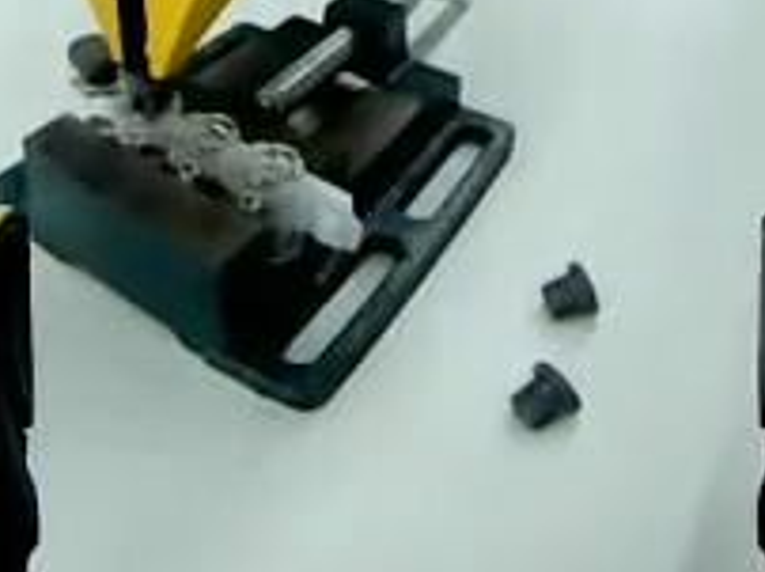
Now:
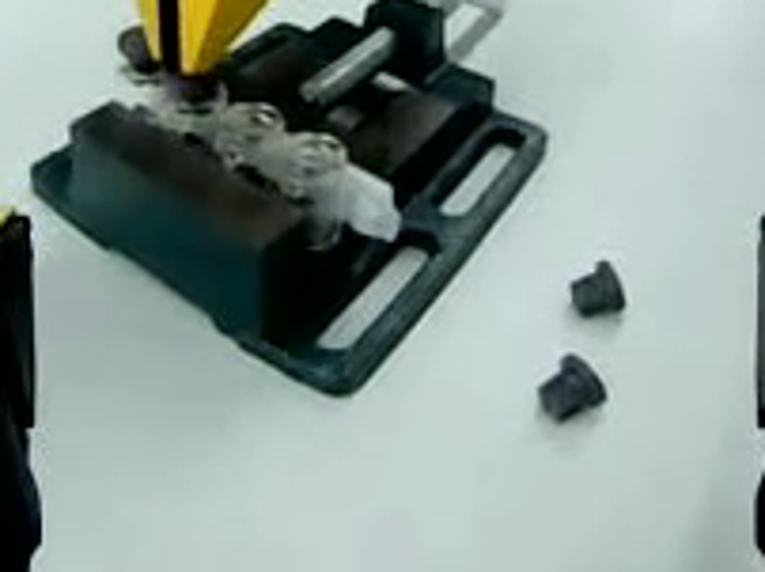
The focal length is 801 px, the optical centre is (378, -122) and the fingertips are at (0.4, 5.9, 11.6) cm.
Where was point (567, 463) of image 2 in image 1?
[542, 473]
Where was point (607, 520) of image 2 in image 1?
[586, 531]
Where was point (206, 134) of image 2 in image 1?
[161, 146]
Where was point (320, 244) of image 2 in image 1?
[281, 255]
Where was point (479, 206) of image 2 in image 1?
[446, 208]
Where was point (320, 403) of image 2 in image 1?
[288, 418]
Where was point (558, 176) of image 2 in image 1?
[527, 174]
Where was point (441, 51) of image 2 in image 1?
[403, 47]
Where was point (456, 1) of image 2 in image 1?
out of view
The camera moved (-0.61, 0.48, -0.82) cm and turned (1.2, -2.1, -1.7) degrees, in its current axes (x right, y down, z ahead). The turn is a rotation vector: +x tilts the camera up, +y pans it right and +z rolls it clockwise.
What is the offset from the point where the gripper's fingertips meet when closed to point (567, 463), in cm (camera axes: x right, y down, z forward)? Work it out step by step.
In image 1: (542, 473)
Lens distortion: too large to triangulate
Depth by eye ~ 16.9 cm
Right of the camera ~ 5.1 cm
Down from the camera ~ 15.8 cm
Offset = (right, down, depth) - fingertips = (5.1, 15.8, 16.9) - (0.4, 5.9, 11.6) = (4.7, 9.9, 5.3) cm
If I closed now, would that point be between the fingertips? no
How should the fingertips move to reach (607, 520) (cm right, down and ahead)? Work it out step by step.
In image 1: (586, 531)
Lens distortion: too large to triangulate
Depth by eye ~ 15.0 cm
Right of the camera ~ 5.9 cm
Down from the camera ~ 16.6 cm
Offset = (right, down, depth) - fingertips = (5.9, 16.6, 15.0) - (0.4, 5.9, 11.6) = (5.5, 10.7, 3.4) cm
If I closed now, would that point be between the fingertips? no
